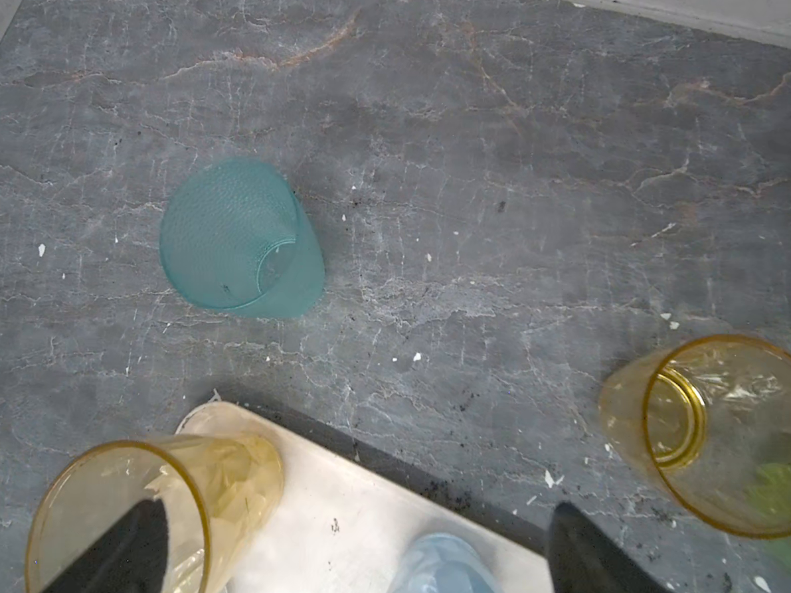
> how far is the hand from the beige tray at pixel (319, 563) at the finger tips
(in cm) Just the number.
24.7
